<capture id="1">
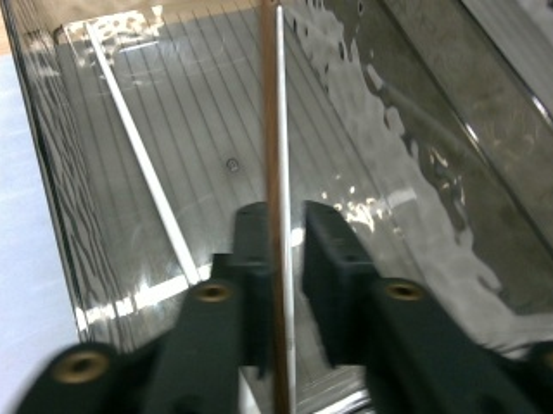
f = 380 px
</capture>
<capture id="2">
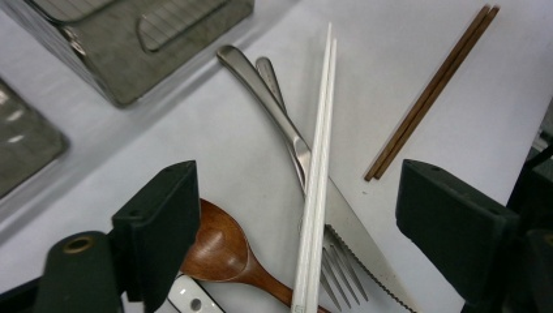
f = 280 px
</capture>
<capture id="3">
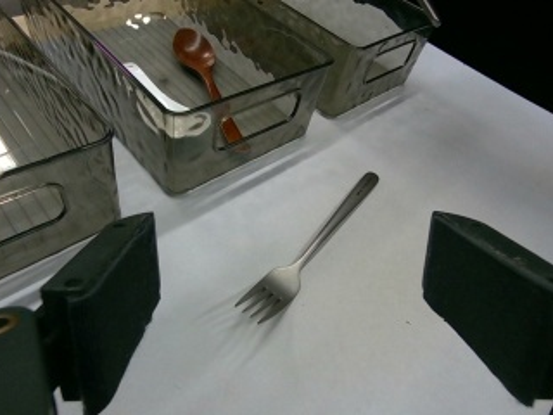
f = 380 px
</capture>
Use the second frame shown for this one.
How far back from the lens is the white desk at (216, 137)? Approximately 20.6 centimeters.
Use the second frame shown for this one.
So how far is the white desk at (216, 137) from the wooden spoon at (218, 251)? Approximately 8.2 centimeters.
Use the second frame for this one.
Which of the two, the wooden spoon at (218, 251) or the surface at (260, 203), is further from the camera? The surface at (260, 203).
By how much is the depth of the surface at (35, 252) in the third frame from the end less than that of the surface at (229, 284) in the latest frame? 6.6 centimeters.
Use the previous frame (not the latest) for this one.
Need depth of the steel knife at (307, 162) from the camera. Approximately 19.3 centimeters.
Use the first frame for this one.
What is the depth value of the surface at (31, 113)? Approximately 12.2 centimeters.
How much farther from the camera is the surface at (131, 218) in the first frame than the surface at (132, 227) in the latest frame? 10.1 centimeters.
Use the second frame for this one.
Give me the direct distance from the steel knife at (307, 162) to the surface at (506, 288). Approximately 13.4 centimeters.
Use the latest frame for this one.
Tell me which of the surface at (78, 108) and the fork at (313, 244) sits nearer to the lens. The surface at (78, 108).
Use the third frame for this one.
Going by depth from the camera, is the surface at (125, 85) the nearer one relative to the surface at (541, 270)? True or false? False.
